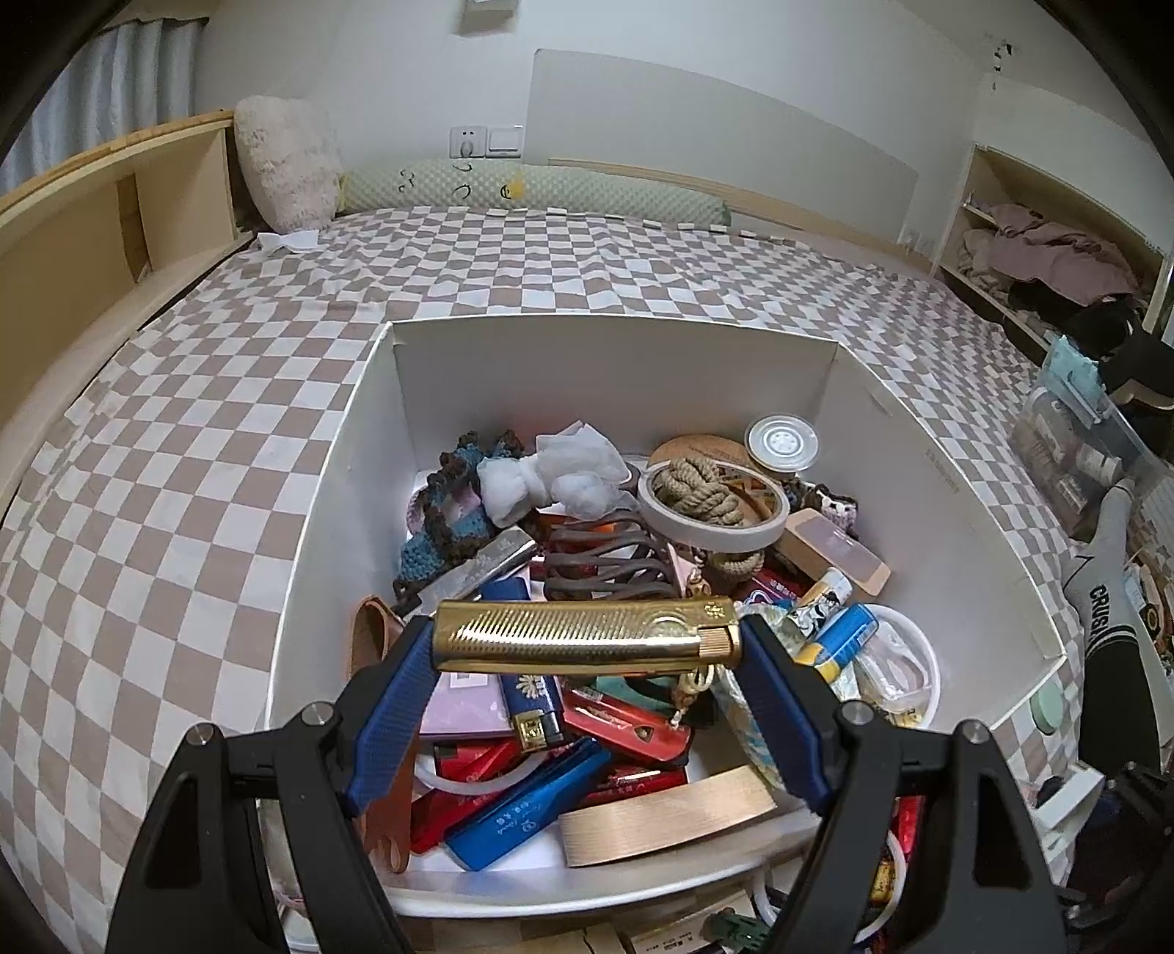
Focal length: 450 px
Does the gold lighter at (637,637) stretch wider than 2 inches?

No.

depth of the gold lighter at (637,637)
Give it in inches.

4.2

